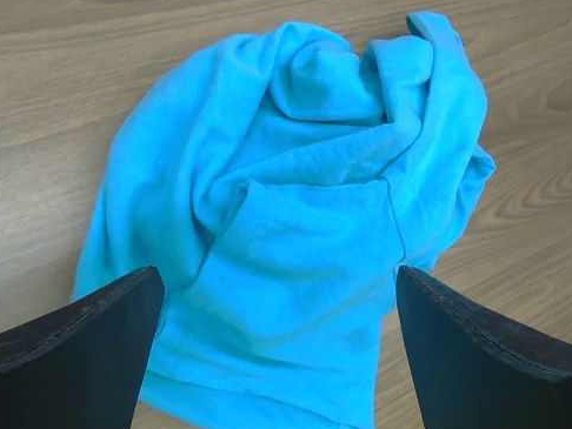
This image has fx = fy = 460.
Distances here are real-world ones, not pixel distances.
need distance the point at 474,416 to the point at 152,201 18.5 centimetres
At what distance from the camera does the point at 217,94 appear? 22.5 centimetres
Length of the straight line joining the point at 288,222 and the point at 217,94? 7.1 centimetres
Estimate how far the point at 178,275 lies from the point at 233,121 in the physical scene. 8.2 centimetres
how far away is the point at 178,275 from the camera in this shot 23.2 centimetres
Of the point at 474,416 and the point at 152,201, which is a longer way from the camera? the point at 152,201
How far is the point at 233,121 from me, looking through this camera? 23.0 centimetres
